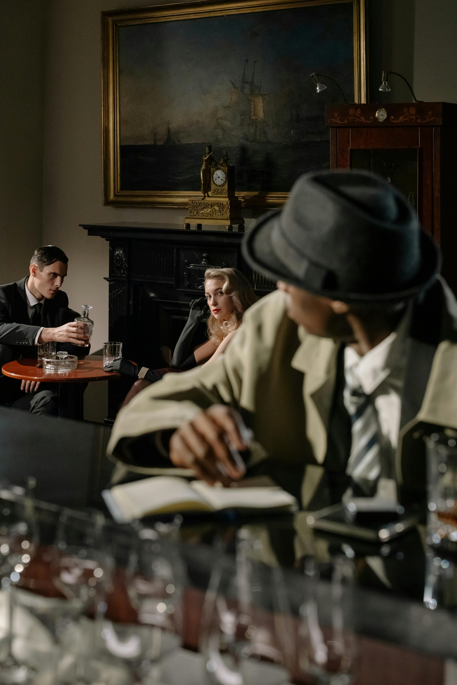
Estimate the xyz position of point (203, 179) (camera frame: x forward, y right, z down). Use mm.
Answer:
(5059, -178, -1145)

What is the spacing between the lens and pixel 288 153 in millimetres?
4957

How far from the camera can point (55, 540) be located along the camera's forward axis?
942 millimetres

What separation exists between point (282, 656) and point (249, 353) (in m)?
0.84

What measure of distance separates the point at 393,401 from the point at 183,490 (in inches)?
21.0

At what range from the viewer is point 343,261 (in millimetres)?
1301

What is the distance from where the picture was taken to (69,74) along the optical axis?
602 centimetres

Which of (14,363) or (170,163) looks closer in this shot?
(14,363)

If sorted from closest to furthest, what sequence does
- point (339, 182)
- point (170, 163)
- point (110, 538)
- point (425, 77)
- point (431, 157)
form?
point (110, 538)
point (339, 182)
point (431, 157)
point (425, 77)
point (170, 163)

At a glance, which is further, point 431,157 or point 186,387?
point 431,157

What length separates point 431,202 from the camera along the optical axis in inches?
147

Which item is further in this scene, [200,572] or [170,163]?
[170,163]

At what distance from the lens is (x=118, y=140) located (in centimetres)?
573

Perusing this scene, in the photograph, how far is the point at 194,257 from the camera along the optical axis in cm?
507

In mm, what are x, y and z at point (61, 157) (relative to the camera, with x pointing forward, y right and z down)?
(6145, -1423, -1578)

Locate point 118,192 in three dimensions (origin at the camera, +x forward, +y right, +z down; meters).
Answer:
(5.80, -0.89, -1.21)

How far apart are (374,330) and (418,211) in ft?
8.11

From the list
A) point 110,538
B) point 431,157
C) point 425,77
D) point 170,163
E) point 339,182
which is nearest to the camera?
point 110,538

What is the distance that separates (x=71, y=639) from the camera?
900mm

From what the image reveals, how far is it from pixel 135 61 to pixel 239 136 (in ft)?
3.74

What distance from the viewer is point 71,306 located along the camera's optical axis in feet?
20.2

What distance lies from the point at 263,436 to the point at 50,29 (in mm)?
5516

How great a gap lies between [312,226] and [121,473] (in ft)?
1.89
